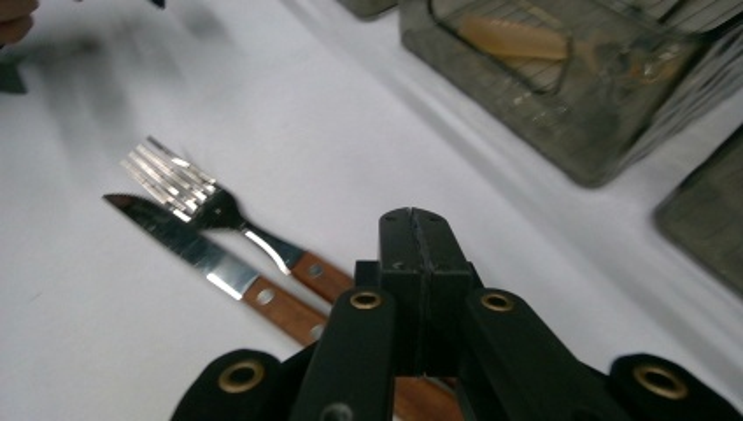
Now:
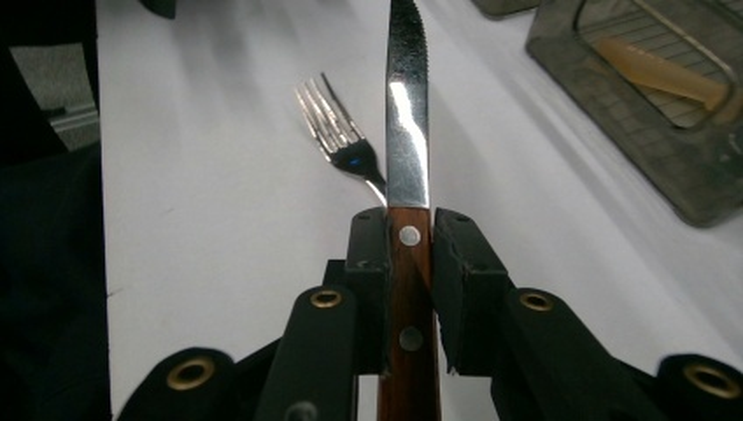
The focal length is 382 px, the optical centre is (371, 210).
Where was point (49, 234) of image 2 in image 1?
out of view
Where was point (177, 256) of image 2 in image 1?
[46, 344]
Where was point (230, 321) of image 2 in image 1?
[108, 405]
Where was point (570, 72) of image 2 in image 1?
[442, 58]
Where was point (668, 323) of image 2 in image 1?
[574, 297]
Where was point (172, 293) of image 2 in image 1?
[40, 389]
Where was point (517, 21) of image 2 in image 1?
[389, 18]
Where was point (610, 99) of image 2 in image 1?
[481, 76]
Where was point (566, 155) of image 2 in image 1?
[453, 142]
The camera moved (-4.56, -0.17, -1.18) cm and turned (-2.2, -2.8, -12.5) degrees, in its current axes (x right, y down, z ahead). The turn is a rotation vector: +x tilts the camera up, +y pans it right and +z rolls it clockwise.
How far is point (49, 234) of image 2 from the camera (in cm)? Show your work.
Match in image 1: out of view, so can't triangulate
Depth ≈ 26.1 cm
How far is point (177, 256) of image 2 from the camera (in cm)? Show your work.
Match in image 1: (46, 344)
Lens distortion: small
Without the rotation = (46, 344) rotated by (2.2, 2.8, 12.5) degrees = (61, 255)
Shift in x = 61 - 177 = -116 px
Pixels from centre = 61 - 371 = -310 px
Depth = (focal length × move right - pixels from centre × move ahead) / shift = (382 × (-4.56) - (-310) × (-1.18)) / (-116) = (-1741.92 - 365.8) / (-116) = -2107.72 / (-116) = 18.2 cm
